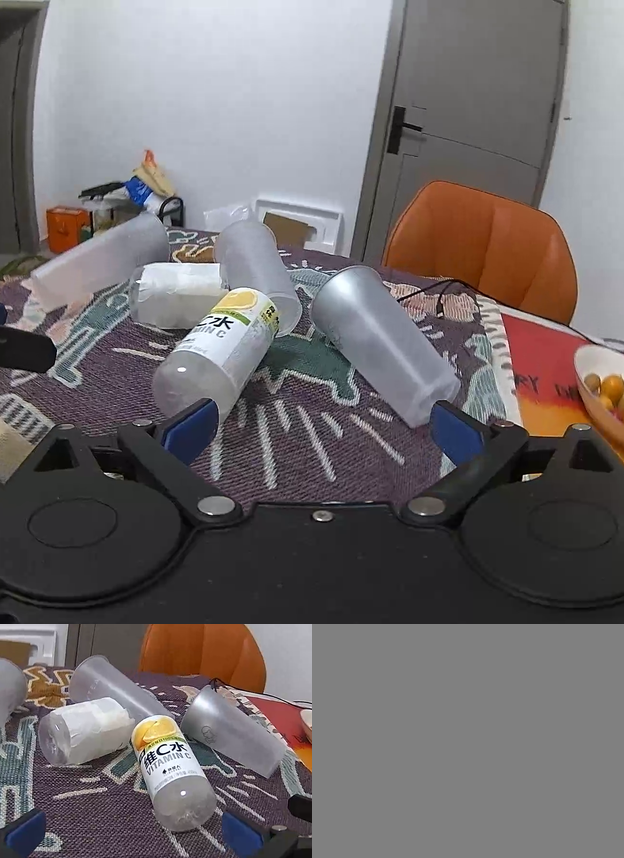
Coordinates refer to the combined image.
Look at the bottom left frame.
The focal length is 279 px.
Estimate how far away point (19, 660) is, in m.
1.552
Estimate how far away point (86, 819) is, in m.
0.263
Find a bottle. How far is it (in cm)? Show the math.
Location: (171, 772)
Edge pixels: (146, 785), (197, 760)
Size in pixels = sqrt((197 - 146)^2 + (785 - 760)^2) = 57 px
Real size: about 5.6 cm
Depth = focal length * real size / size in pixels = 279 * 5.6 / 57 = 27.4 cm
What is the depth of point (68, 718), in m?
0.288
